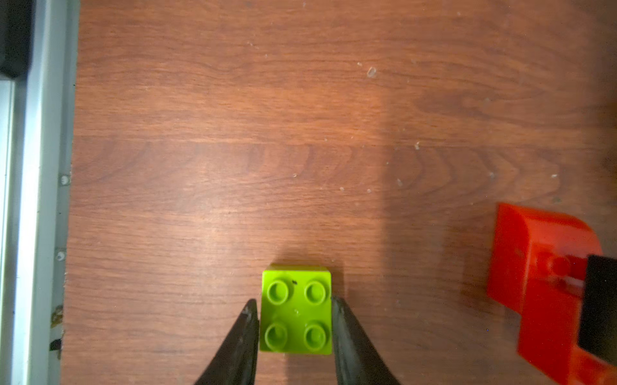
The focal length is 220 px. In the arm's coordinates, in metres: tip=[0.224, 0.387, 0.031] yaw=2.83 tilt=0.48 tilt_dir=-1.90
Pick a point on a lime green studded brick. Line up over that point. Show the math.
Lime green studded brick: at (296, 287)
Spot straight below the gripper: (299, 312)
Error right in the picture ≈ -0.001 m
Error up in the picture ≈ 0.009 m
Picture right, in the arm's axes = (cos(yaw), sin(yaw)) = (cos(2.83), sin(2.83)) = (-0.952, 0.307)
Picture up, in the arm's axes = (-sin(yaw), cos(yaw)) = (-0.307, -0.952)
Move = error right × picture right + error up × picture up = -0.001 × (-0.952, 0.307) + 0.009 × (-0.307, -0.952) = (-0.002, -0.009) m
Goal = tip + move = (0.224, 0.387) + (-0.002, -0.009) = (0.222, 0.378) m
Distance to move = √((-0.002)² + (-0.009)²) = 0.009 m
Lined up to begin with (within 0.02 m)? 0.009 < 0.02, so yes
